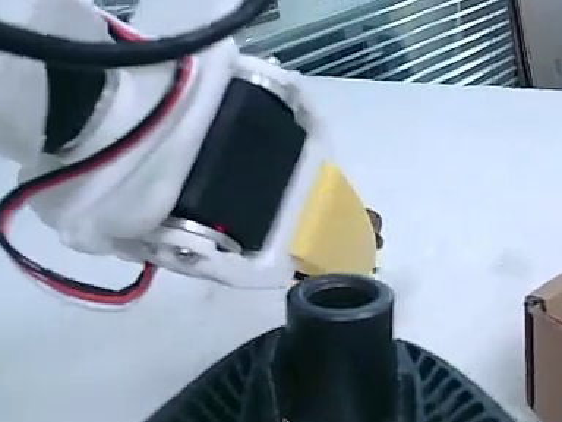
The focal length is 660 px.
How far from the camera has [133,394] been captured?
0.817 feet

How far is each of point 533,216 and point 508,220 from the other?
12 millimetres

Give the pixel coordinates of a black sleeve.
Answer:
[338, 396]

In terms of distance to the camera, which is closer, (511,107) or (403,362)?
(403,362)

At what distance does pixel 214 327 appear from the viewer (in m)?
0.278

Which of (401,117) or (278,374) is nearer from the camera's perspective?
(278,374)

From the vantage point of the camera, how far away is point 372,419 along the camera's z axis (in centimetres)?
12.2

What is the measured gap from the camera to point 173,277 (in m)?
0.323

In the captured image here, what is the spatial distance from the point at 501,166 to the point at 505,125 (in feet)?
0.217

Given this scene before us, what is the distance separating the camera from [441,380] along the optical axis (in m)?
0.112

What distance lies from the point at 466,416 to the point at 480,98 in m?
0.413

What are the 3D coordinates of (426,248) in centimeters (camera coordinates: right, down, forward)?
(6.9, 1.7, 30.6)

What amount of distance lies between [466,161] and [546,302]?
0.214 metres

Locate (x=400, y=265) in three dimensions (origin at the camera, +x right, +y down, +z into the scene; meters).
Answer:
(0.054, 0.025, 0.295)

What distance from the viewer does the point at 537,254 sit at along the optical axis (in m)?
0.283

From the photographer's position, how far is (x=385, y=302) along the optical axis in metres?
0.120

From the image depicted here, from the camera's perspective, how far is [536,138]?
397 millimetres

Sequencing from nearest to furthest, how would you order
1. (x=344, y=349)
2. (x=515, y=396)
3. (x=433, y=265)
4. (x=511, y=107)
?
(x=344, y=349), (x=515, y=396), (x=433, y=265), (x=511, y=107)
